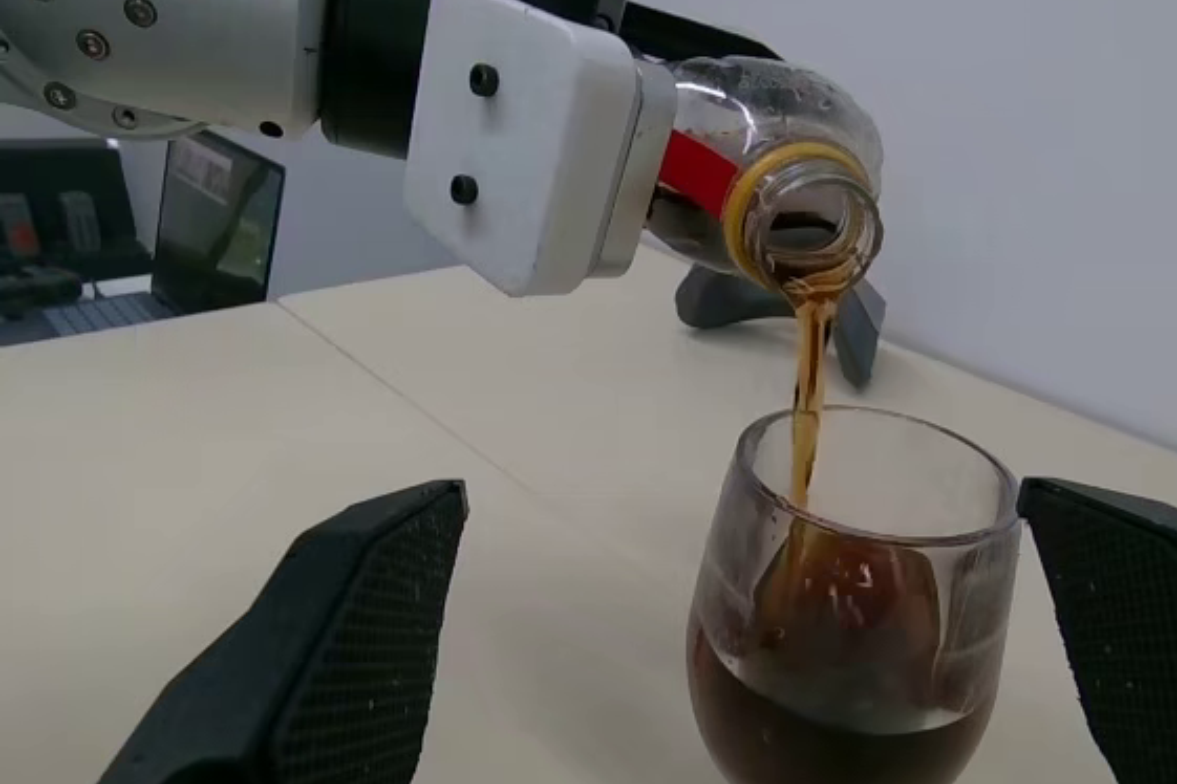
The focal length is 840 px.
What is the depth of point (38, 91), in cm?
17.9
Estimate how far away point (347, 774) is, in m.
0.067
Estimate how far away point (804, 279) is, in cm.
16.6
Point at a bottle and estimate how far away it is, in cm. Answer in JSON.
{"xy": [771, 175], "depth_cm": 15.5}
